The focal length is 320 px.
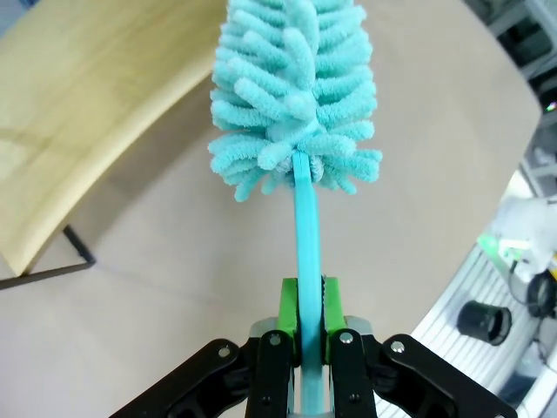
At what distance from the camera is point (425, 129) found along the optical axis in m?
0.425

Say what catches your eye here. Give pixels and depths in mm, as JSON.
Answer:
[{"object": "wooden board", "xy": [78, 114], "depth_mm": 189}]

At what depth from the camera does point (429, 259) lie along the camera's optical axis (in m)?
0.413

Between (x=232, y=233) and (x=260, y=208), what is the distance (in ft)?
0.146

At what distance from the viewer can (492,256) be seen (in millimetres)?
590

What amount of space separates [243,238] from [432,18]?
505mm

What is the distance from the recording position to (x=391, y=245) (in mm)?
403

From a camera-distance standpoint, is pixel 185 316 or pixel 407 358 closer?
pixel 407 358

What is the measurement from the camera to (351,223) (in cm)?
39.4

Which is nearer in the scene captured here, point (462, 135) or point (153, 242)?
point (153, 242)

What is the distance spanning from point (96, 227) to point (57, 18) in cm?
24.0

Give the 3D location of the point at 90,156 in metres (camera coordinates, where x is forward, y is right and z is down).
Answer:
(0.191, -0.133, -0.040)

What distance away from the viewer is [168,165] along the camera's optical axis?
0.357 meters

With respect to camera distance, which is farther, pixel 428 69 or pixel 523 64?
pixel 523 64

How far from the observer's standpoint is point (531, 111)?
48.5 cm

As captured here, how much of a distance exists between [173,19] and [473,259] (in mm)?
680

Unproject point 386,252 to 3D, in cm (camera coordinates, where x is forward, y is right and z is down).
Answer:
(40.1, 14.2, 5.1)

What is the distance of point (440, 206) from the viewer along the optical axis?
0.422 m
